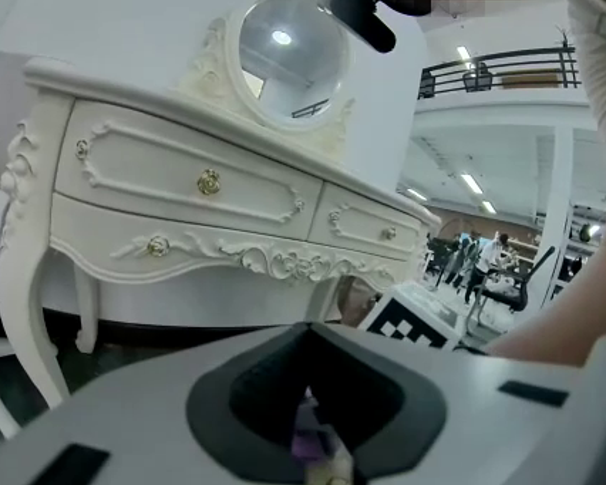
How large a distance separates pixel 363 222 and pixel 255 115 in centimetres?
49.2

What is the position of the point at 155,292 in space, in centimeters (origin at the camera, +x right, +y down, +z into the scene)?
(-50.2, 18.1, 65.3)

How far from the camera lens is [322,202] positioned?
0.389m

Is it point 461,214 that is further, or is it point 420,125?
point 461,214

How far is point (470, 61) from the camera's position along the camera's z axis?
2.109m

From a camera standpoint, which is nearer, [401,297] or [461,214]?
[401,297]

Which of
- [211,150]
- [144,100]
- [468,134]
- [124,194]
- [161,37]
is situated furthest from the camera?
[468,134]

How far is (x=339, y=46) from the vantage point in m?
0.699

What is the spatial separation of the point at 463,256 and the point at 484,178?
181.7cm

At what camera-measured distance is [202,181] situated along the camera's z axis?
25.1cm

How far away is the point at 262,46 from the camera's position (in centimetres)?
56.5

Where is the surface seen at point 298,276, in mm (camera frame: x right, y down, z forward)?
(-9, 64, 398)

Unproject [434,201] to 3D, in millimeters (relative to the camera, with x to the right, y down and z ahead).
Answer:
(3832, -1130, 5585)

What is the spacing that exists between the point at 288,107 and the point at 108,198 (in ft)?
2.280

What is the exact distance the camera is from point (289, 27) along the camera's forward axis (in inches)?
22.89

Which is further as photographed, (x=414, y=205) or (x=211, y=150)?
(x=414, y=205)

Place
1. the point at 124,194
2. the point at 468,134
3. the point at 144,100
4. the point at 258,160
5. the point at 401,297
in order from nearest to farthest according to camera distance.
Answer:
the point at 401,297 < the point at 144,100 < the point at 124,194 < the point at 258,160 < the point at 468,134

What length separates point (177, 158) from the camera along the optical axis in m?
0.226

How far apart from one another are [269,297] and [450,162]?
4.734 meters

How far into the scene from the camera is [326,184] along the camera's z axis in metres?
0.379

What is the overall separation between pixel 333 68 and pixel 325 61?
0.049 metres

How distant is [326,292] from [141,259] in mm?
816

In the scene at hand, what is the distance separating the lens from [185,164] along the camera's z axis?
23.4 centimetres
